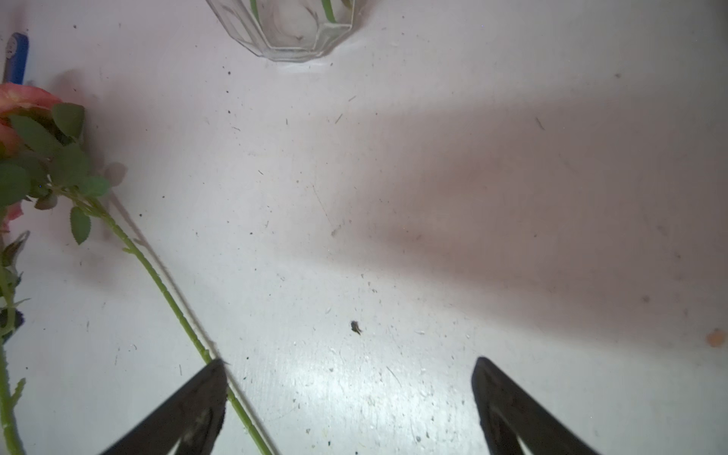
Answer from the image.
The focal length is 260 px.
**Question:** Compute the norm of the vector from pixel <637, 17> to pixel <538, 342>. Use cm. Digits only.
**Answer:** 15.9

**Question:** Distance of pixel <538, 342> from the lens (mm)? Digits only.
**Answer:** 134

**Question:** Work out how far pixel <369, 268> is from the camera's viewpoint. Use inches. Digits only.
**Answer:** 6.6

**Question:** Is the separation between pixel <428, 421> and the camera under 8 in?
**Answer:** Yes

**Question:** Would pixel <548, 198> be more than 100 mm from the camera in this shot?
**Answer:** Yes

